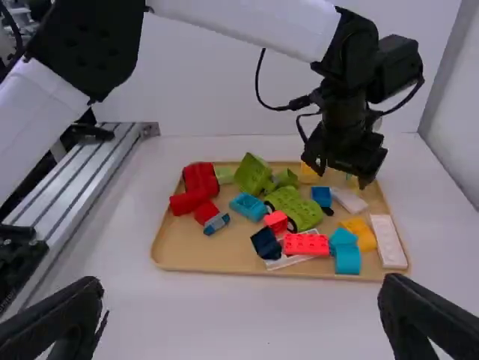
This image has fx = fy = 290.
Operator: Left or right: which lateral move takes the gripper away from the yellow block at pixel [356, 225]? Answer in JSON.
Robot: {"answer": "left"}
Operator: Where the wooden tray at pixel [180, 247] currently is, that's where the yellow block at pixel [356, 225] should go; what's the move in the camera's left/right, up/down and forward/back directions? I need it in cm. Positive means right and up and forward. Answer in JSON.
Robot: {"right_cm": -27.3, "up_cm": -3.6, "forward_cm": 0.9}
